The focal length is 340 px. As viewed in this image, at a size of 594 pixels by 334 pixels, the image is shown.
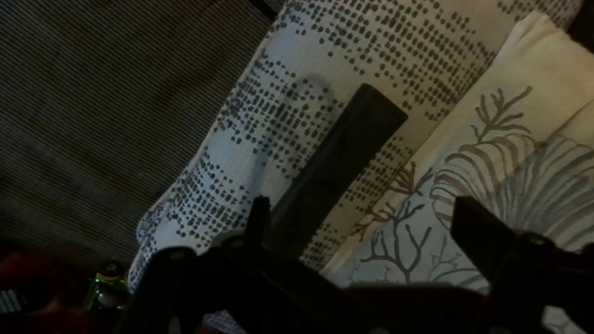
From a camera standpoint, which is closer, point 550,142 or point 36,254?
point 550,142

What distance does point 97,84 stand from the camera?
1.441 feet

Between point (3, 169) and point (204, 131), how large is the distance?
0.870 ft

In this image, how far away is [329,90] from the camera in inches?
12.42

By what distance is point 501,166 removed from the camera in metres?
0.31

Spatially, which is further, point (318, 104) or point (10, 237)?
point (10, 237)

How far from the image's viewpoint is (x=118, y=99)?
45.0 cm

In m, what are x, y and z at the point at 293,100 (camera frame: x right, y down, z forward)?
(-0.005, -0.065, 0.321)

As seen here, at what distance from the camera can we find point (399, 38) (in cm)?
30.6

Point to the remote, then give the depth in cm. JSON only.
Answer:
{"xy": [341, 153], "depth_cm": 32.3}

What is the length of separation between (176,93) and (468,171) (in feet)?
1.23

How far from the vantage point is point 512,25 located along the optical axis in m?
0.33

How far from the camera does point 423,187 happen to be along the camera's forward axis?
0.35m

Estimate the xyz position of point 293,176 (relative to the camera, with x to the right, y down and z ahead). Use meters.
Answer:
(-0.005, 0.006, 0.337)

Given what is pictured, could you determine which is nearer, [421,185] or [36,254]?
[421,185]

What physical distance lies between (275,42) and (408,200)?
0.21m

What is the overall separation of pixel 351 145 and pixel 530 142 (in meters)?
0.16

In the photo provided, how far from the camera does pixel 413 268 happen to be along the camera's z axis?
1.060ft
